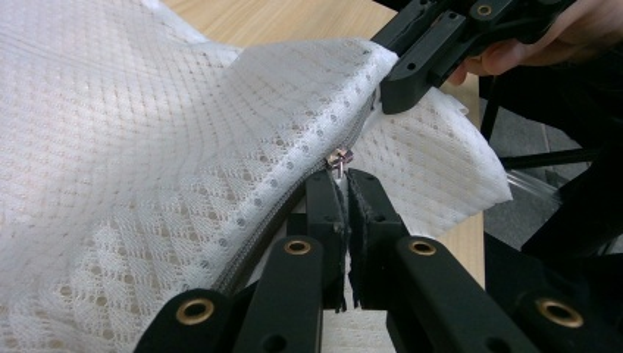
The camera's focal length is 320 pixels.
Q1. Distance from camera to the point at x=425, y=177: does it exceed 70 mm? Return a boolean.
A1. true

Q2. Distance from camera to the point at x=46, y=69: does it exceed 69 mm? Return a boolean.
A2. true

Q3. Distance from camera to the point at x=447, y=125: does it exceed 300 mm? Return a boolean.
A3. false

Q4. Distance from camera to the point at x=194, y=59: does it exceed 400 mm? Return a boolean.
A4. false

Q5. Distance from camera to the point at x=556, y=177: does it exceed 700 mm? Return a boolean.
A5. true

